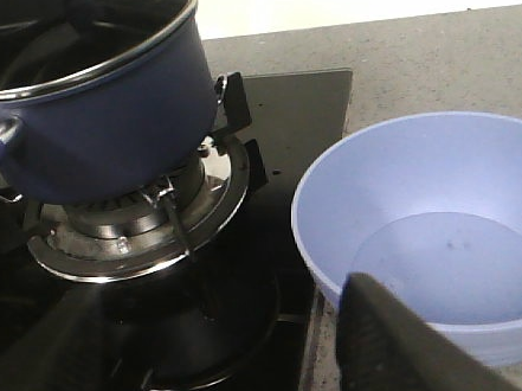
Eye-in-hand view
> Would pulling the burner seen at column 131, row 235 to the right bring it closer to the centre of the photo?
yes
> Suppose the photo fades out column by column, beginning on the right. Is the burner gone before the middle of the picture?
no
